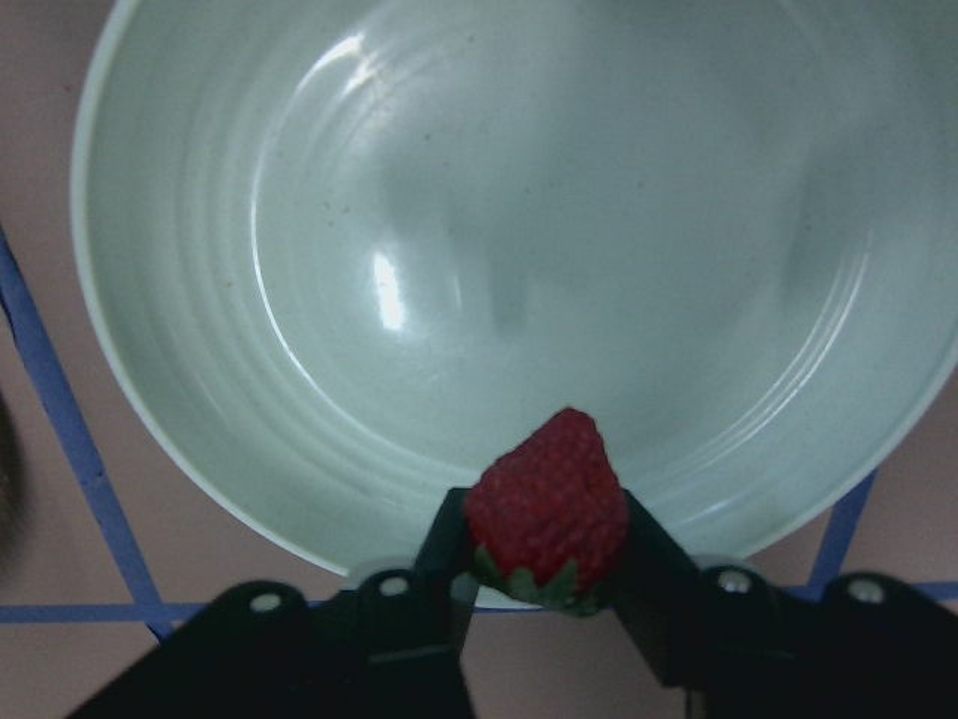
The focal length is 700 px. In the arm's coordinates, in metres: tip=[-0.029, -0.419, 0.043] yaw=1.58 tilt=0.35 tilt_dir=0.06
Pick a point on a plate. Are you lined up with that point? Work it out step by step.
Plate: pixel (380, 232)
Going straight down, the gripper lands at: (532, 420)
Offset right in the picture ≈ -0.035 m
Offset up in the picture ≈ 0.056 m
Picture right, in the arm's axes = (cos(yaw), sin(yaw)) = (cos(1.58), sin(1.58)) = (-0.009, 1.000)
Picture up, in the arm's axes = (-sin(yaw), cos(yaw)) = (-1.000, -0.009)
Move = offset right × picture right + offset up × picture up = -0.035 × (-0.009, 1.000) + 0.056 × (-1.000, -0.009) = (-0.056, -0.036) m
Target = tip + move = (-0.029, -0.419) + (-0.056, -0.036) = (-0.085, -0.455) m
Distance to move = √((-0.056)² + (-0.036)²) = 0.067 m
Lined up (within 0.02 m)? 0.067 ≥ 0.02, so no
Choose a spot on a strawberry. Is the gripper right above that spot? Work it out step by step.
Strawberry: pixel (547, 510)
Going straight down, the gripper lands at: (532, 420)
Offset right in the picture ≈ -0.001 m
Offset up in the picture ≈ 0.027 m (measured parallel to the ground, though from here the point appears below the landing spot)
Picture right, in the arm's axes = (cos(yaw), sin(yaw)) = (cos(1.58), sin(1.58)) = (-0.009, 1.000)
Picture up, in the arm's axes = (-sin(yaw), cos(yaw)) = (-1.000, -0.009)
Move = offset right × picture right + offset up × picture up = -0.001 × (-0.009, 1.000) + 0.027 × (-1.000, -0.009) = (-0.027, -0.001) m
Target = tip + move = (-0.029, -0.419) + (-0.027, -0.001) = (-0.056, -0.420) m
Distance to move = √((-0.027)² + (-0.001)²) = 0.027 m
Lined up (within 0.02 m)? 0.027 ≥ 0.02, so no
